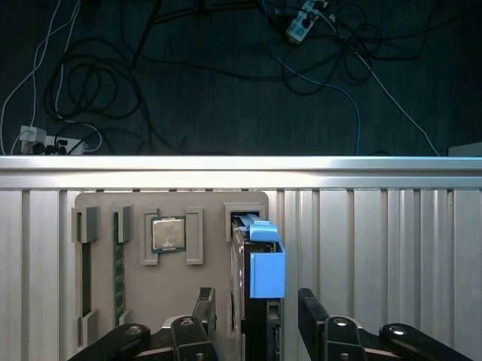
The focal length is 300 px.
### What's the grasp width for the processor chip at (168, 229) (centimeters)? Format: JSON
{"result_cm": 3.3}

